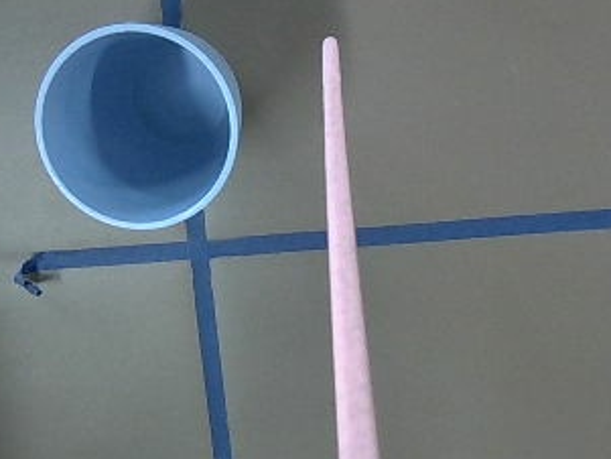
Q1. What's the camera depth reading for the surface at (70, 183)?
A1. 37.4 cm

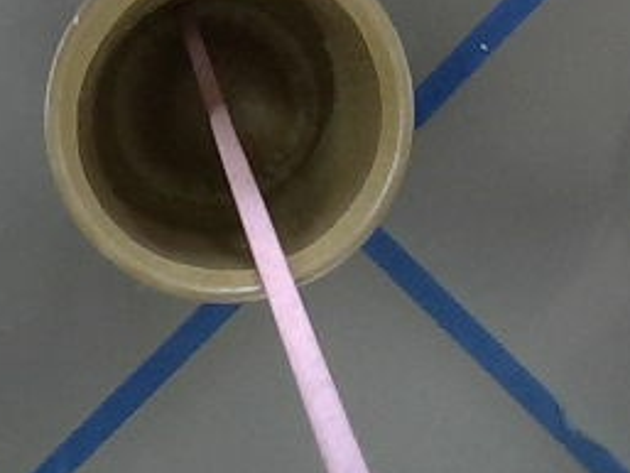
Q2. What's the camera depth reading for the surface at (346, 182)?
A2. 27.8 cm

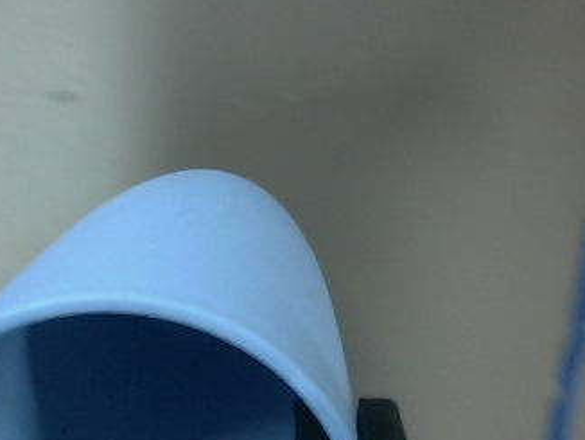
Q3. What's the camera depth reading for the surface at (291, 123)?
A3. 28.2 cm

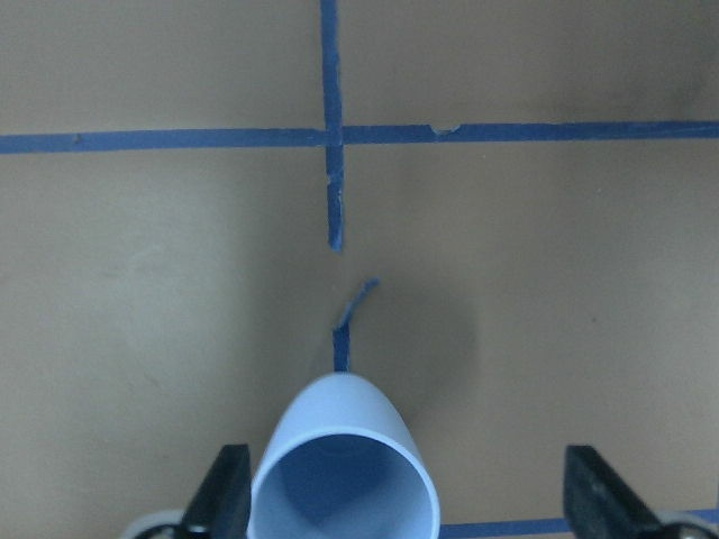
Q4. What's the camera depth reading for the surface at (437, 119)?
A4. 32.7 cm

